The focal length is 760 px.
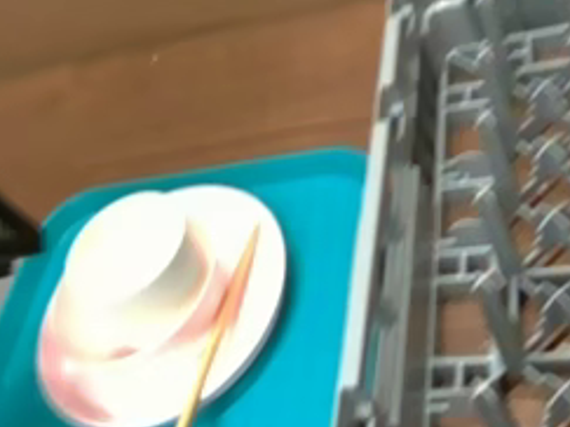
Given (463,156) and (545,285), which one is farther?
(463,156)

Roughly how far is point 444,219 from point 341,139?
132mm

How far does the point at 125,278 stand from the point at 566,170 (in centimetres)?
27.0

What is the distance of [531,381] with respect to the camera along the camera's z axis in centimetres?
39.2

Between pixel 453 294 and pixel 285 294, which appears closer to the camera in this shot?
pixel 453 294

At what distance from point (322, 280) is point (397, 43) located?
6.31 inches

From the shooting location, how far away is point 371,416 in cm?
34.3

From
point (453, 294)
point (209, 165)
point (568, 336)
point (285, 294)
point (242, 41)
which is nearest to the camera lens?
point (568, 336)

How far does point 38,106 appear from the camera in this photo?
31.84 inches

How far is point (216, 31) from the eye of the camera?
75.6 centimetres

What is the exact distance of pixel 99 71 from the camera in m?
0.801

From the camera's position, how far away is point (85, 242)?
475mm

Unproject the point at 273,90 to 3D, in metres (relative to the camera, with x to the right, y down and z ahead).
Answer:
(-0.009, -0.107, 0.657)

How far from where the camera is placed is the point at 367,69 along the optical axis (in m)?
0.623

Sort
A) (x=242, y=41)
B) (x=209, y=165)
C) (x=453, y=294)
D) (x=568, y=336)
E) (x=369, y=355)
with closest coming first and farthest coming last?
1. (x=369, y=355)
2. (x=568, y=336)
3. (x=453, y=294)
4. (x=209, y=165)
5. (x=242, y=41)

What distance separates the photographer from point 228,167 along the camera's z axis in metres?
0.591

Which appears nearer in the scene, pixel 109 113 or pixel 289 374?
pixel 289 374

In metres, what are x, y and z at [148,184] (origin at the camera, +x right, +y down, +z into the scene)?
(-0.110, -0.025, 0.630)

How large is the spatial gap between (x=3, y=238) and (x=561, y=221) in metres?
0.301

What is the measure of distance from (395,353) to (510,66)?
0.252 metres

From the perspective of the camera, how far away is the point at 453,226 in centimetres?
45.2

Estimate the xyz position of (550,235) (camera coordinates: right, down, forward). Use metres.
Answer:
(0.151, 0.012, 0.426)

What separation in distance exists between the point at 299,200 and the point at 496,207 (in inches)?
7.93
